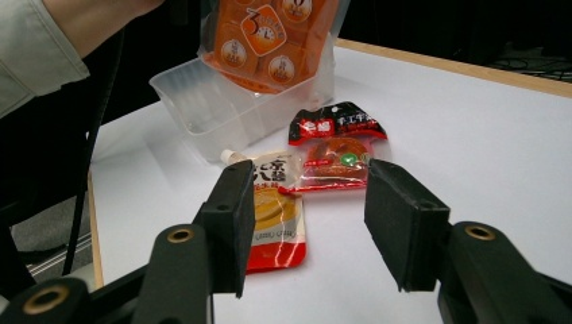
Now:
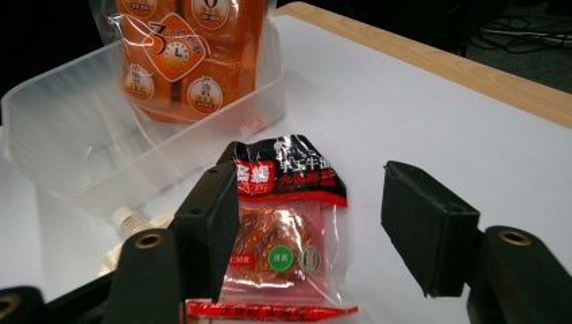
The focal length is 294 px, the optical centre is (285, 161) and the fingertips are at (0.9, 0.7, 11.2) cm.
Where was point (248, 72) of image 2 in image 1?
[314, 55]
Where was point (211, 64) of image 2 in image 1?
[289, 47]
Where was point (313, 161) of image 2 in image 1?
[361, 116]
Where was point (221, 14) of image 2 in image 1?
[305, 11]
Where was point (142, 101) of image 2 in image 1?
[234, 68]
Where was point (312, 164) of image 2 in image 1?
[360, 118]
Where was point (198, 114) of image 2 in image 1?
[275, 82]
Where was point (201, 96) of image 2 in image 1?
[278, 69]
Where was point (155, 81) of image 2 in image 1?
[247, 54]
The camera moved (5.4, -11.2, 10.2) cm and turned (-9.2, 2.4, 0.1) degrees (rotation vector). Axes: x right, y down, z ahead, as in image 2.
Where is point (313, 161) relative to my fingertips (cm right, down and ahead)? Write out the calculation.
Same point in image 1: (361, 116)
Lens distortion: small
Without the rotation = (361, 116) rotated by (9.2, -2.4, -0.1) degrees = (351, 67)
Shift in y = 67 - 161 = -94 px
Pixels from centre = 67 - 161 = -94 px
Depth = (focal length · move down - pixels from centre · move ahead) / shift = (294 · (-11.2) - (-94) · 10.2) / (-94) = (-3292.8 - (-958.8)) / (-94) = -2334 / (-94) = 24.8 cm
Right of the camera = (x - centre x) · depth / focal length = (313 - 285) · 24.8 / 294 = 2.4 cm
Down from the camera = (y - centre y) · depth / focal length = (161 - 161) · 24.8 / 294 = 0.0 cm
From the fingertips = (right, down, depth) - fingertips = (2.4, 0.0, 24.8) - (0.9, 0.7, 11.2) = (1.5, -0.7, 13.6) cm
Would closing now pinch that exact spot? no
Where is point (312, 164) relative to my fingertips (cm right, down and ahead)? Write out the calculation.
Same point in image 1: (360, 118)
Lens distortion: small
Without the rotation = (360, 118) rotated by (9.2, -2.4, -0.1) degrees = (349, 69)
Shift in y = 69 - 164 = -95 px
Pixels from centre = 69 - 161 = -92 px
Depth = (focal length · move down - pixels from centre · move ahead) / shift = (294 · (-11.2) - (-92) · 10.2) / (-95) = (-3292.8 - (-938.4)) / (-95) = -2354.4 / (-95) = 24.8 cm
Right of the camera = (x - centre x) · depth / focal length = (312 - 285) · 24.8 / 294 = 2.3 cm
Down from the camera = (y - centre y) · depth / focal length = (164 - 161) · 24.8 / 294 = 0.3 cm
From the fingertips = (right, down, depth) - fingertips = (2.3, 0.3, 24.8) - (0.9, 0.7, 11.2) = (1.4, -0.4, 13.6) cm
Would closing now pinch that exact spot? no
